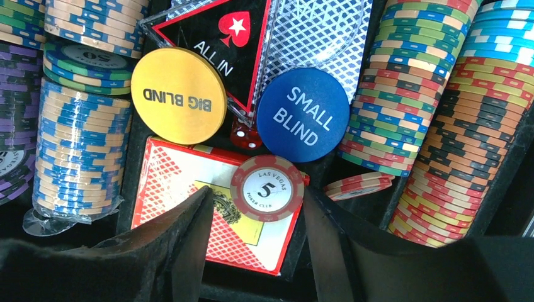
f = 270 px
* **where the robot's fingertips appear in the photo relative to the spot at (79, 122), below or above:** below
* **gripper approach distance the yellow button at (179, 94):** 0.024 metres
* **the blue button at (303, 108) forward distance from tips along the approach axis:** 0.024 metres
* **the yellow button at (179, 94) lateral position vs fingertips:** 0.038 metres to the left
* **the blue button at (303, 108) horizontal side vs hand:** right
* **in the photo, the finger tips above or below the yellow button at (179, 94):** below
